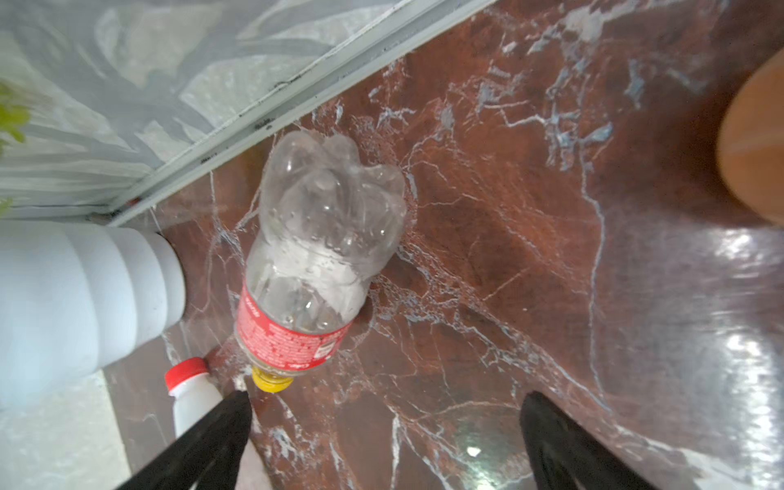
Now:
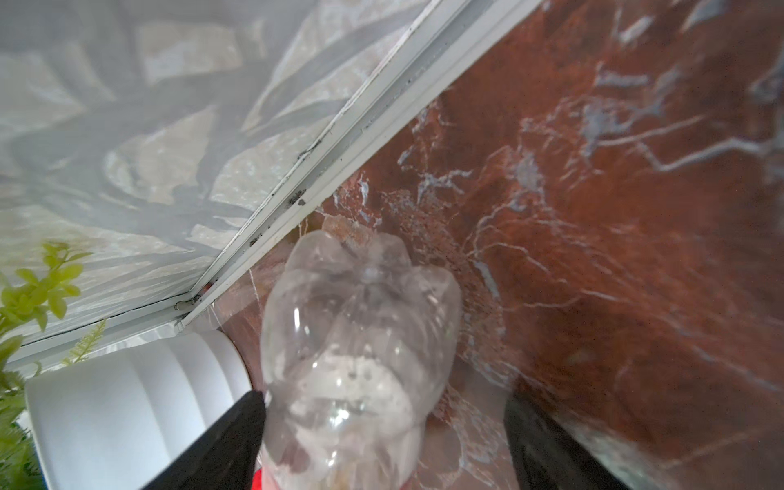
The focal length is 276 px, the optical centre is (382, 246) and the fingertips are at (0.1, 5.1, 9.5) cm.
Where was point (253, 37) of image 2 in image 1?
out of view
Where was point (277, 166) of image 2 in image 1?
[254, 87]
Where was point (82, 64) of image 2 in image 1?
out of view
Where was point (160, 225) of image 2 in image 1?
[118, 106]
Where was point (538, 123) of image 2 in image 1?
[457, 87]
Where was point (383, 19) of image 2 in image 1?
out of view
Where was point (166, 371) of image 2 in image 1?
[102, 250]
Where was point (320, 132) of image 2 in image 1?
[302, 68]
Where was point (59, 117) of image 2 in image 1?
out of view
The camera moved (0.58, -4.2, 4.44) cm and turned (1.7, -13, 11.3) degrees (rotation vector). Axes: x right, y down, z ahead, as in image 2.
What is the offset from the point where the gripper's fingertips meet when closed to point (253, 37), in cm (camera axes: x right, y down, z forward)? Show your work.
Match in image 1: out of view, so can't triangulate
Estimated depth ≈ 11.0 cm
Right of the camera ≈ -5.2 cm
Down from the camera ≈ -7.8 cm
From the fingertips = (right, down, depth) - fingertips = (-5.2, -7.8, 11.0) - (0.1, 5.1, 9.5) = (-5.3, -12.9, 1.5) cm
Between the fingers? no
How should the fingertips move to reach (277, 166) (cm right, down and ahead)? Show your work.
Match in image 1: (254, 87)
Lens distortion: small, but non-square pixels can throw off triangulation
Estimated depth ≈ 20.9 cm
Right of the camera ≈ -8.0 cm
Down from the camera ≈ -5.6 cm
From the fingertips = (right, down, depth) - fingertips = (-8.0, -5.6, 20.9) - (0.1, 5.1, 9.5) = (-8.1, -10.7, 11.4) cm
Between the fingers? no
